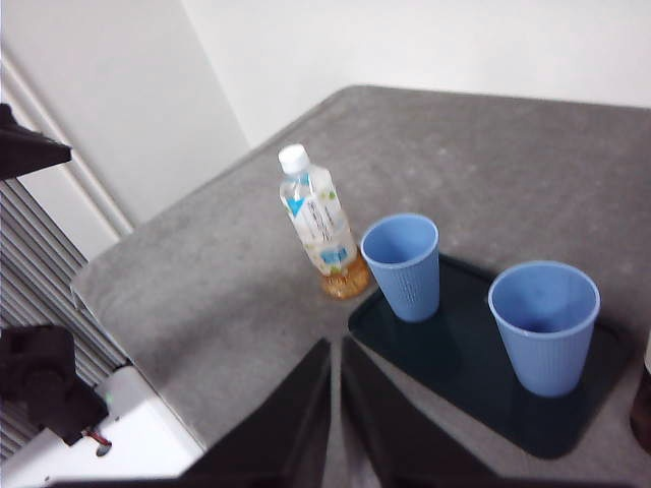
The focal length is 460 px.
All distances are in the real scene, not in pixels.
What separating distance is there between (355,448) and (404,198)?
632mm

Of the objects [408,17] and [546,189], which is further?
[408,17]

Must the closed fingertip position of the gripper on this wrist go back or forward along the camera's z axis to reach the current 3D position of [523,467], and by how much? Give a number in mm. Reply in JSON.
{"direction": "forward", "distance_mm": 265}

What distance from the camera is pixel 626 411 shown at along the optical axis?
0.396 meters

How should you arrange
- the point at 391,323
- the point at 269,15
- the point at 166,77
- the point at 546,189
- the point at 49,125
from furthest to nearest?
the point at 166,77 → the point at 49,125 → the point at 269,15 → the point at 546,189 → the point at 391,323

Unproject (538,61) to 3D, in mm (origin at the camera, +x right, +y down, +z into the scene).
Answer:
(339, -300, 763)

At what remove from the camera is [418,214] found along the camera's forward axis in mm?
673

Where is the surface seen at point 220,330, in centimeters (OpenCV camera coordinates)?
(-15.2, 11.9, 61.6)

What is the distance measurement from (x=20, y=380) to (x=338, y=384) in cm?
32.1

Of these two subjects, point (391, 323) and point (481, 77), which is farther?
point (481, 77)

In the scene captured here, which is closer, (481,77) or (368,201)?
(368,201)

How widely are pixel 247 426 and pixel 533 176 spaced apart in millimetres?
662

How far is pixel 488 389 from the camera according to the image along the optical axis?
1.453ft

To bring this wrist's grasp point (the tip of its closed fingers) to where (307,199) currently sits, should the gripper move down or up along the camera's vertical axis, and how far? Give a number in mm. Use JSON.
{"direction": "up", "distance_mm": 76}

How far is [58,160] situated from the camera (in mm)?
316

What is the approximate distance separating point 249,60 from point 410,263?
1.058m

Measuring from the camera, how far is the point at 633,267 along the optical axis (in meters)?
0.498

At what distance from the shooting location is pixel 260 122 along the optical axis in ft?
4.875

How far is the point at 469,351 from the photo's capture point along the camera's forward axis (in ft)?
1.573

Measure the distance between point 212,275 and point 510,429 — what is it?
1.554ft

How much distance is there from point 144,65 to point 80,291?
78.8 centimetres

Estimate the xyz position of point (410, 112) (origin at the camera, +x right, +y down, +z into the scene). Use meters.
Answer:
(0.152, -0.258, 0.907)

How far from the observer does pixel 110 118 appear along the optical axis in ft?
4.309

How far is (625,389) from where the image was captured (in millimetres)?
409

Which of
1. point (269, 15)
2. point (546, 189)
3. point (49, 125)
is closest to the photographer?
point (546, 189)

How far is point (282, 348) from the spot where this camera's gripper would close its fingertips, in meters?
0.454

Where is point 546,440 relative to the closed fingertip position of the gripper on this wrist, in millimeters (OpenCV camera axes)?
(181, 140, 271)
